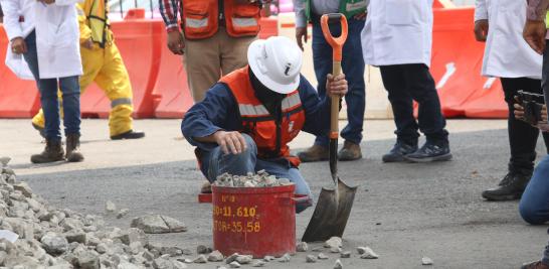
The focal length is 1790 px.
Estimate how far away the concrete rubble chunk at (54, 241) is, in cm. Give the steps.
Endpoints: (41, 243), (68, 243)
Physical size ≈ 12.1 cm
Size in the image = 68 − 41 = 27 px
Depth = focal length × physical size / size in the image = 1790 × 12.1 / 27 = 802.2 cm
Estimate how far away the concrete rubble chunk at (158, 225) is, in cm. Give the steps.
Endpoints: (130, 225), (186, 226)
Physical size ≈ 31.4 cm
Size in the image = √((186 − 130)² + (226 − 225)²) = 56 px
Depth = focal length × physical size / size in the image = 1790 × 31.4 / 56 = 1003.7 cm
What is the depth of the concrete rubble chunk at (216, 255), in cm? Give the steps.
Endpoints: (207, 257), (224, 257)
Physical size ≈ 8.3 cm
Size in the image = 224 − 207 = 17 px
Depth = focal length × physical size / size in the image = 1790 × 8.3 / 17 = 873.9 cm
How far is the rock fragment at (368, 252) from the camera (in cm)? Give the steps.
Endpoints: (360, 255), (378, 255)
Physical size ≈ 8.9 cm
Size in the image = 378 − 360 = 18 px
Depth = focal length × physical size / size in the image = 1790 × 8.9 / 18 = 885.1 cm
